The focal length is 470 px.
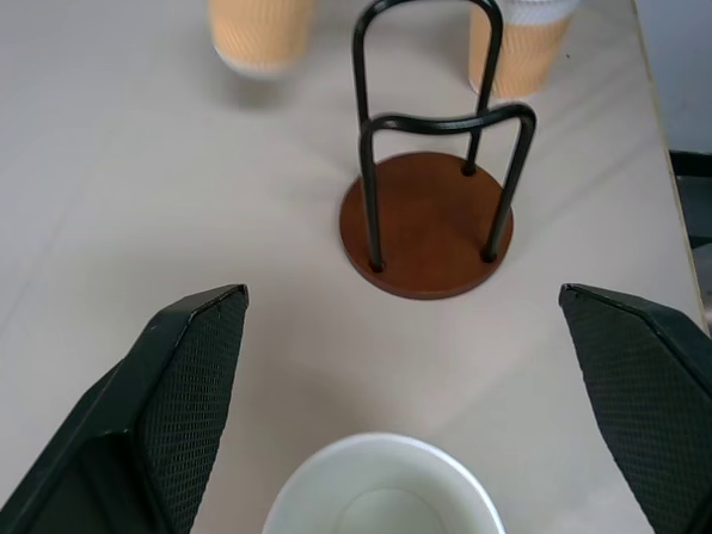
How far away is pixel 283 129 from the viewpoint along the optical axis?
0.342 m

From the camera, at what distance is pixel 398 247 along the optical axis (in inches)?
11.00

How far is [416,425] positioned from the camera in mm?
237

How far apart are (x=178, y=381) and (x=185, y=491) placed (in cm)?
1.7

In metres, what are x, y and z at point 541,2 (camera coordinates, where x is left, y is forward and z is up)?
(-0.107, 0.266, 0.152)

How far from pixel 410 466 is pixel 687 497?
120 mm

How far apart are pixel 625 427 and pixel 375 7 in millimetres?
191

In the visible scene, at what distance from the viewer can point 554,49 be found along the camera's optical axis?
0.985 ft

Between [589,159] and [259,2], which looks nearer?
[259,2]

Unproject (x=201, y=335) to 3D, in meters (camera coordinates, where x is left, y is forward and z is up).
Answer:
(0.026, 0.078, -0.011)

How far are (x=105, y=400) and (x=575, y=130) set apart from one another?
1.117 feet

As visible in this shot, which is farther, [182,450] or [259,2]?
[259,2]

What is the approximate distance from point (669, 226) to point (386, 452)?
0.768ft

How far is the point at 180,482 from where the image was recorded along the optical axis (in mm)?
69

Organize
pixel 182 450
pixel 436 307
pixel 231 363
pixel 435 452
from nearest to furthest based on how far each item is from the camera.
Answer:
pixel 182 450 < pixel 231 363 < pixel 435 452 < pixel 436 307

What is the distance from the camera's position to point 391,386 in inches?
9.77

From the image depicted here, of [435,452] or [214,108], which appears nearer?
[435,452]

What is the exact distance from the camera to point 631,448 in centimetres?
7.8

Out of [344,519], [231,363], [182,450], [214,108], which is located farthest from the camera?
[214,108]

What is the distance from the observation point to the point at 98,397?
62 millimetres

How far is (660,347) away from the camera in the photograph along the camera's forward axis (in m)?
0.071

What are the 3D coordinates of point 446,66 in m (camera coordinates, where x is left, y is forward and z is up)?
(-0.068, 0.354, 0.152)

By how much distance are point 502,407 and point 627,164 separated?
0.617 feet
